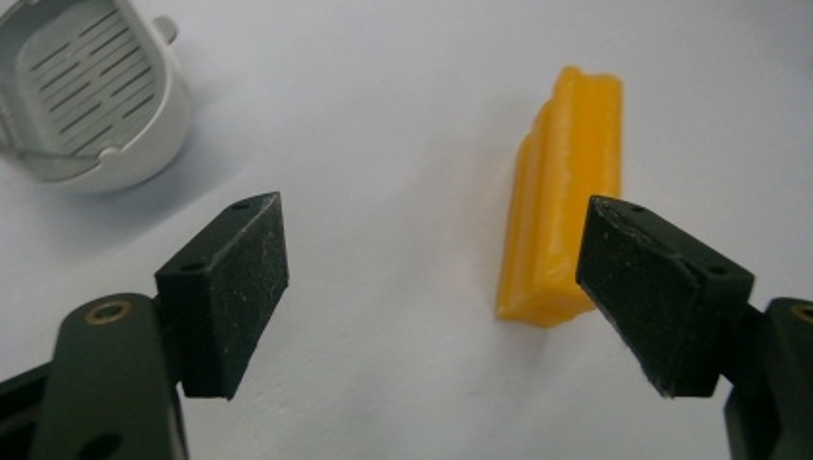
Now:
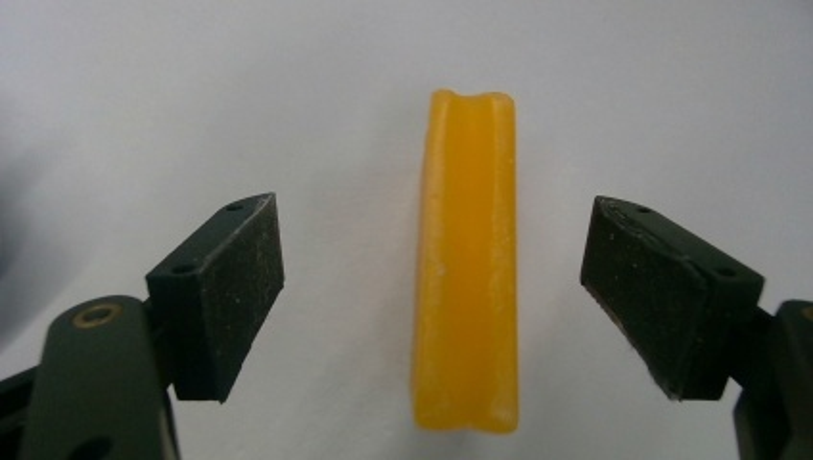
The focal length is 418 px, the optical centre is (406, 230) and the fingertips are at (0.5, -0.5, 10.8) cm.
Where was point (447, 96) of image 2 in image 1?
[573, 73]
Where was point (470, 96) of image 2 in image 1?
[591, 75]
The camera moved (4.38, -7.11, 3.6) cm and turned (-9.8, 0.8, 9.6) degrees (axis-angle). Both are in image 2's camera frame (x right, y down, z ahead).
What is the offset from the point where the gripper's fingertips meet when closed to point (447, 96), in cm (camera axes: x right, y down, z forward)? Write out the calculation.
In image 1: (573, 73)
Lens distortion: small
Corrected for the turn = (573, 73) rotated by (9.8, -0.8, -9.6) degrees = (544, -42)
Shift in y = -42 - 96 = -138 px
Pixels from centre = -42 - 230 = -272 px
Depth = (focal length * move down - pixels from centre * move ahead) / shift = (418 * (-7.11) - (-272) * 3.6) / (-138) = (-2971.98 - (-979.2)) / (-138) = -1992.78 / (-138) = 14.4 cm
Right of the camera = (x - centre x) * depth / focal length = (447 - 406) * 14.4 / 418 = 1.4 cm
Down from the camera = (y - centre y) * depth / focal length = (96 - 230) * 14.4 / 418 = -4.6 cm
Offset = (right, down, depth) - fingertips = (1.4, -4.6, 14.4) - (0.5, -0.5, 10.8) = (0.9, -4.1, 3.6) cm
Between the fingers? no
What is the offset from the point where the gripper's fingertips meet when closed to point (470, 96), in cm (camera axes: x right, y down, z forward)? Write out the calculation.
In image 1: (591, 75)
Lens distortion: small
Corrected for the turn = (591, 75) rotated by (9.8, -0.8, -9.6) degrees = (563, -43)
Shift in y = -43 - 96 = -139 px
Pixels from centre = -43 - 230 = -273 px
Depth = (focal length * move down - pixels from centre * move ahead) / shift = (418 * (-7.11) - (-273) * 3.6) / (-139) = (-2971.98 - (-982.8)) / (-139) = -1989.18 / (-139) = 14.3 cm
Right of the camera = (x - centre x) * depth / focal length = (470 - 406) * 14.3 / 418 = 2.2 cm
Down from the camera = (y - centre y) * depth / focal length = (96 - 230) * 14.3 / 418 = -4.6 cm
Offset = (right, down, depth) - fingertips = (2.2, -4.6, 14.3) - (0.5, -0.5, 10.8) = (1.7, -4.1, 3.5) cm
Between the fingers? no
